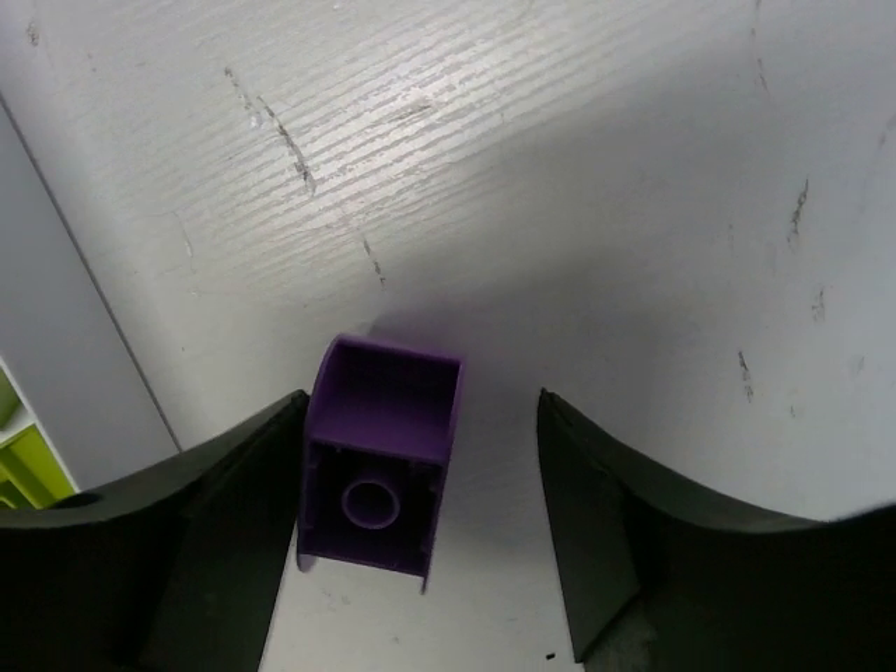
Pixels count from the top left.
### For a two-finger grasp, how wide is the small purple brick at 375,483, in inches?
About 1.2 inches.

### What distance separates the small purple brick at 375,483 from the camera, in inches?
Approximately 5.0 inches.

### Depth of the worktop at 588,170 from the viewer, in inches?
Roughly 5.3 inches.

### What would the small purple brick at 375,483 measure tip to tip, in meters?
Around 0.054 meters long.

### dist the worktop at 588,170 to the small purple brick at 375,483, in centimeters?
The distance is about 9.1 centimeters.

